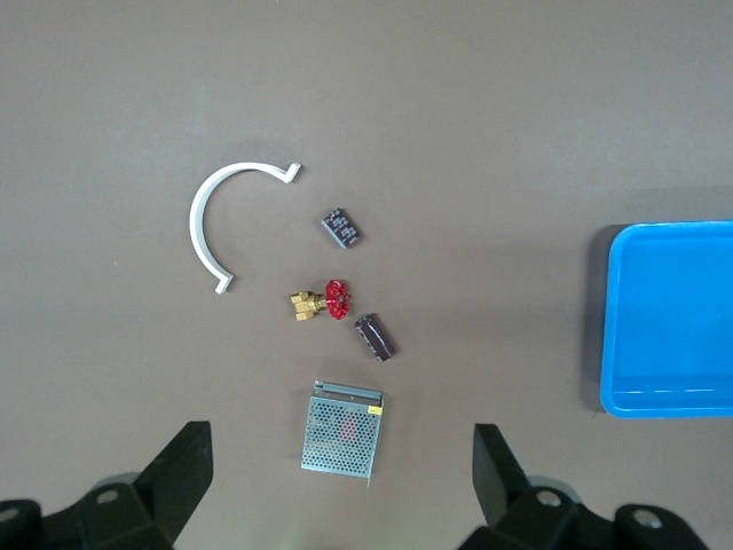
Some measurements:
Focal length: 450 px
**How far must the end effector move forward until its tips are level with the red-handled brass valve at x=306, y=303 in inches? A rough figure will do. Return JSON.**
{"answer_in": 17}

